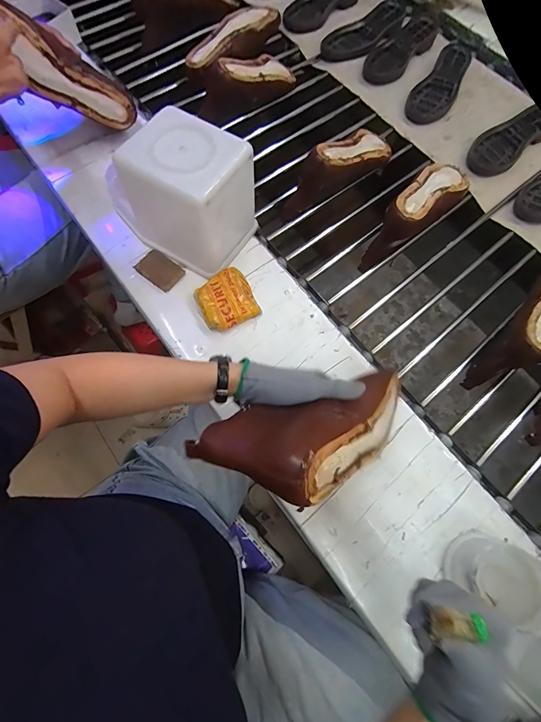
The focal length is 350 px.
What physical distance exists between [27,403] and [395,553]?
0.445 meters

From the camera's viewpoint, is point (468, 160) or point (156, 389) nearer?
point (156, 389)

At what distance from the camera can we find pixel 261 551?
2.059 feet

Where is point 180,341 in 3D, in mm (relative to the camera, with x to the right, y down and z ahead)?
(-139, -30, 540)

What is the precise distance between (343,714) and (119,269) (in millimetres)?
709

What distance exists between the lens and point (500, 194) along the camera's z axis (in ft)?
2.419

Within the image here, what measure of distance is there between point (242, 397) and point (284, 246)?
1.241 ft

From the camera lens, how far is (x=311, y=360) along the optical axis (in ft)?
1.771

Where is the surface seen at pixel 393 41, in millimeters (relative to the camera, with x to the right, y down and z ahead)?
(308, -797, 871)

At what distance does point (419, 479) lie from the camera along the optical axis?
0.482m

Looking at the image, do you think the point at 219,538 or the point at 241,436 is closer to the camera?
the point at 241,436

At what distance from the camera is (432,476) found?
48.3cm

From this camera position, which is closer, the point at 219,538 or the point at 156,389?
the point at 156,389

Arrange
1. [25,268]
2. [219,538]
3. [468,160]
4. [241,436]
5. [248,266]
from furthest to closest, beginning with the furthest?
[468,160], [25,268], [248,266], [219,538], [241,436]

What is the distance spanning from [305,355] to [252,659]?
41.5 cm

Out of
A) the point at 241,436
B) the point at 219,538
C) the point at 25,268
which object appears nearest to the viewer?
the point at 241,436

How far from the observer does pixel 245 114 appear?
0.792 meters

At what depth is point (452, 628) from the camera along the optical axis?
0.207 m

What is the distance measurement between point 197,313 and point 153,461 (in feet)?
0.800

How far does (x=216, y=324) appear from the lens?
1.744 ft

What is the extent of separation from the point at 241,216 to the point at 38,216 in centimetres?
41.9

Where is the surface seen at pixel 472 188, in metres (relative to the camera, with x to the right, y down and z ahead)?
(0.432, -0.368, 0.745)

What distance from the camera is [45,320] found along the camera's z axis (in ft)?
3.340
